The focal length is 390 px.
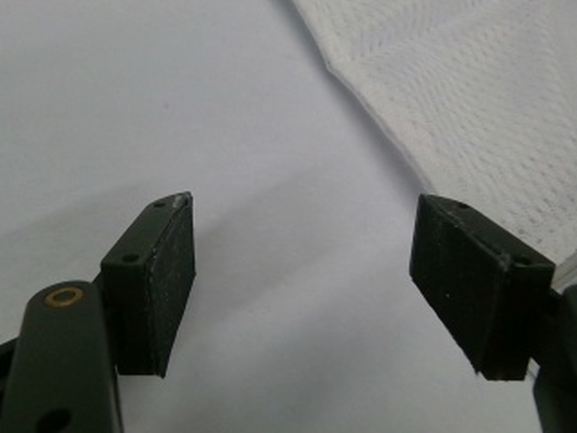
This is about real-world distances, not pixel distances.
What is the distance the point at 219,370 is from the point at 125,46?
0.12 metres

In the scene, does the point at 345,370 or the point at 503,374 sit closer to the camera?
the point at 503,374

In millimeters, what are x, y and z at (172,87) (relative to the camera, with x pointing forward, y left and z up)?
(144, 44, 48)

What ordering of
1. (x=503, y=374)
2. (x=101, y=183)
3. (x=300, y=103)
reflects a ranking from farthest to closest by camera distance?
1. (x=300, y=103)
2. (x=101, y=183)
3. (x=503, y=374)

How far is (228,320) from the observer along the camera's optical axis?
12.5cm

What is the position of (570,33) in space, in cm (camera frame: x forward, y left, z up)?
(23.7, -16.4, 10.7)

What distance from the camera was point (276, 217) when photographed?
5.49 inches

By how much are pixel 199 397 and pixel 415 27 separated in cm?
19.0

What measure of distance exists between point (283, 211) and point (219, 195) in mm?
24

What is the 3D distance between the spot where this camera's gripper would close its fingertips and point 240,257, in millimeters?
30

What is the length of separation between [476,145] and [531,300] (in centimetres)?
12.8

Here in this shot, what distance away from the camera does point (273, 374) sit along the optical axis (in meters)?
0.13

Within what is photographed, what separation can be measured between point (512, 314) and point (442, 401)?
3.22 inches

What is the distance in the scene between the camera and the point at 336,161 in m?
0.15

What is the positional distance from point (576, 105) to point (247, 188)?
191 mm

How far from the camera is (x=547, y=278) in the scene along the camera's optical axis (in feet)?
0.23

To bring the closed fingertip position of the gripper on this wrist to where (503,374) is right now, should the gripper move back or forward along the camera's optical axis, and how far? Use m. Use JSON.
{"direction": "back", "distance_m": 0.035}

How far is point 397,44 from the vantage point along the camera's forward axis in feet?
0.62

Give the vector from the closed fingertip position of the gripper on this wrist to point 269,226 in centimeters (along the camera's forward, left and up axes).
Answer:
(2.6, 1.0, -0.1)

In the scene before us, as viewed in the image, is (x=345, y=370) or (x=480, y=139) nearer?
(x=345, y=370)

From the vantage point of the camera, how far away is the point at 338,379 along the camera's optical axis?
13.2 centimetres

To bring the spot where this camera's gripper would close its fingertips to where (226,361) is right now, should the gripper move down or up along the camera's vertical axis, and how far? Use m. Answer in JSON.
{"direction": "down", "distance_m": 0.044}

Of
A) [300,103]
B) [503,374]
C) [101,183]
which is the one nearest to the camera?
[503,374]

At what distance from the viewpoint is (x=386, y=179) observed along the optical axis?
160 mm

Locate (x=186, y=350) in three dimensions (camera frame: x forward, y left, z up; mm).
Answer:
(120, 32, -42)

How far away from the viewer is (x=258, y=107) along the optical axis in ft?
0.50

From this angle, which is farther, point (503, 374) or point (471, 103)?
point (471, 103)
